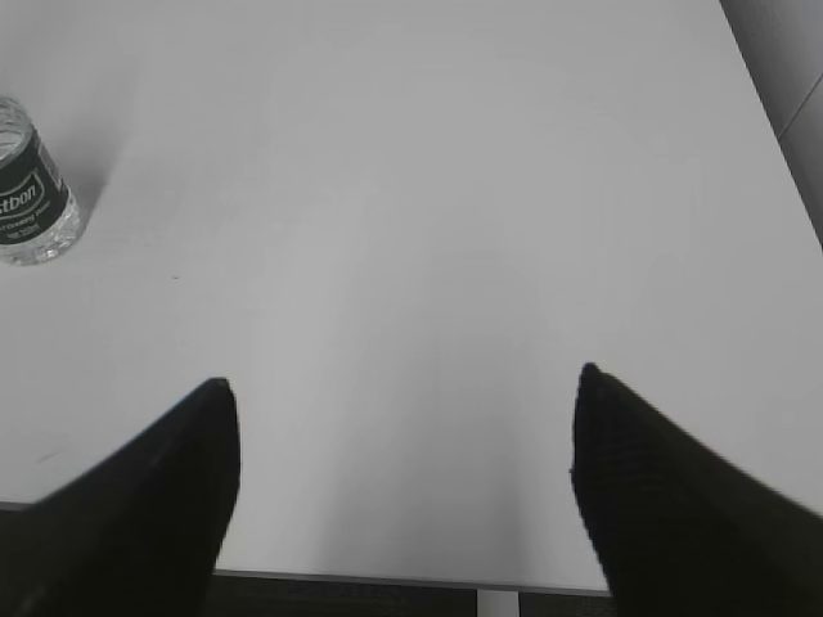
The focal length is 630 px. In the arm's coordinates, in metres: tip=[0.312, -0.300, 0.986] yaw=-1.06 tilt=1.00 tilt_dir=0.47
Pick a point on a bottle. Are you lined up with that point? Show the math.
Bottle: pixel (41, 215)
Where the gripper would land, going straight down: (370, 585)
Offset right in the picture ≈ -0.190 m
Offset up in the picture ≈ 0.189 m
Picture right, in the arm's axes = (cos(yaw), sin(yaw)) = (cos(-1.06), sin(-1.06)) = (0.489, -0.872)
Picture up, in the arm's axes = (-sin(yaw), cos(yaw)) = (0.872, 0.489)
Move = offset right × picture right + offset up × picture up = -0.190 × (0.489, -0.872) + 0.189 × (0.872, 0.489) = (0.072, 0.258) m
Goal = tip + move = (0.312, -0.300) + (0.072, 0.258) = (0.384, -0.042) m
Distance to move = √(0.072² + 0.258²) = 0.268 m
Lined up (within 0.02 m)? 0.268 ≥ 0.02, so no
